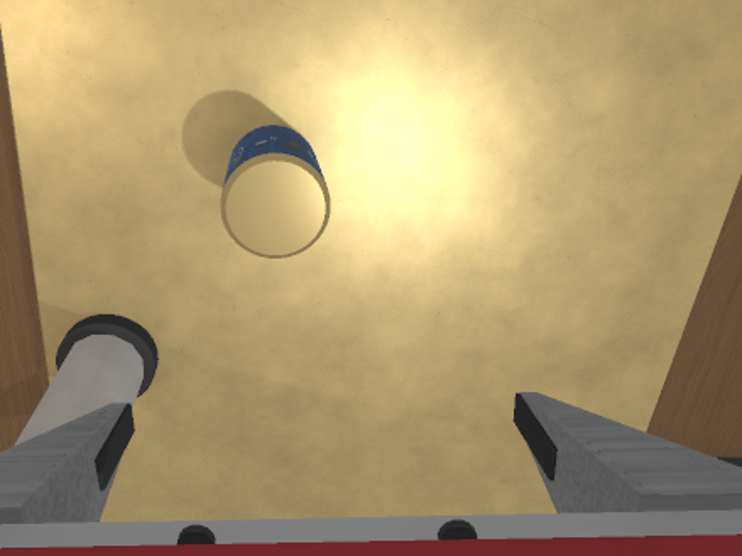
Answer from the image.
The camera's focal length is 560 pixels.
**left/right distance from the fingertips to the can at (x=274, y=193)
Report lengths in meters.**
left: 0.026 meters

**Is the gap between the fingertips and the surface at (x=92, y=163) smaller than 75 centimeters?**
yes

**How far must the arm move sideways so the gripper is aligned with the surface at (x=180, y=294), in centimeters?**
left: 12.2 centimeters

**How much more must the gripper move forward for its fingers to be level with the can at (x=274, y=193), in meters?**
0.252 meters

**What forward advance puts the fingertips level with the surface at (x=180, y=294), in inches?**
14.5 inches

